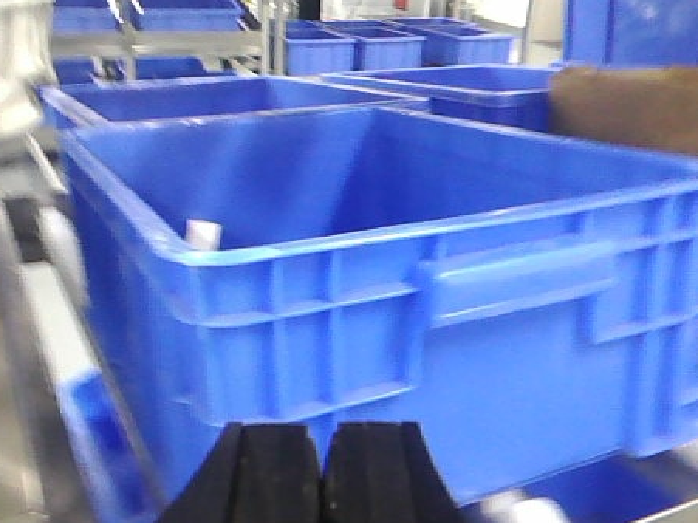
Of the spot at <407, 348> and the spot at <551, 437>, is the latter farther from the camera?
yes
Of the blue bin at <401, 274> and the spot at <516, 407>, is the latter farther from the camera?
yes
Of the spot at <260, 505> and the spot at <573, 365>, is the latter farther from the camera?
yes
